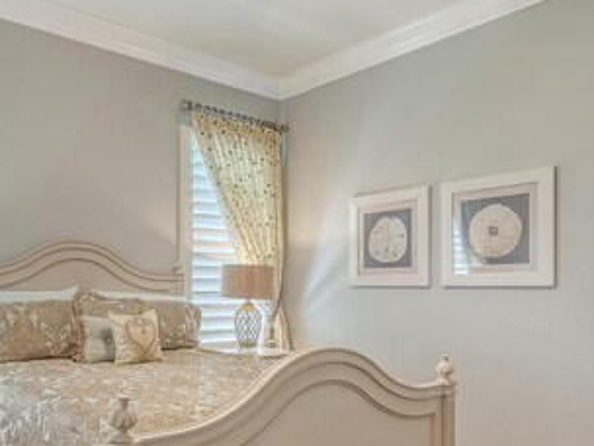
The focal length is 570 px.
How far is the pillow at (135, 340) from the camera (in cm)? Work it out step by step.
Endpoints: (133, 314), (138, 363)
Actual size: about 26.3 cm
Size in pixels = sqrt((138 - 133)^2 + (363 - 314)^2) = 49 px
Depth = focal length * actual size / size in pixels = 570 * 26.3 / 49 = 305.9 cm
